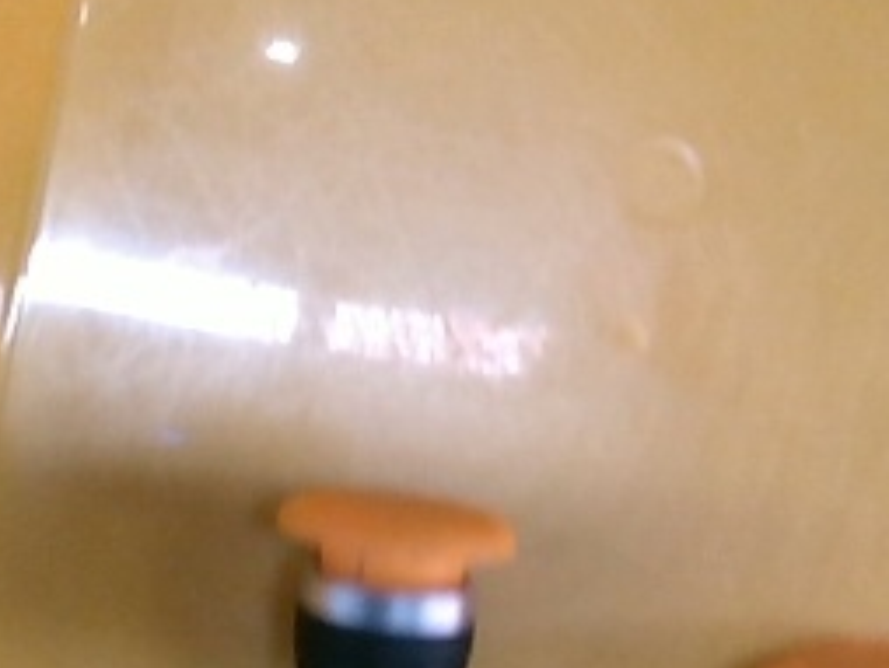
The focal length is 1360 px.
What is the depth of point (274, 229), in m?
0.23
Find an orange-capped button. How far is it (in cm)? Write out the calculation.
Position in the image: (379, 540)
Edges: (295, 540), (512, 540)
Size in the image = 512 - 295 = 217 px
True size ≈ 3.5 cm
Distance from the camera = focal length · true size / size in the image = 1360 · 3.5 / 217 = 21.9 cm
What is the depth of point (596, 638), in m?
0.25
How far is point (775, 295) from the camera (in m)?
0.25
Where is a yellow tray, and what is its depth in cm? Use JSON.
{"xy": [768, 78], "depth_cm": 24.8}
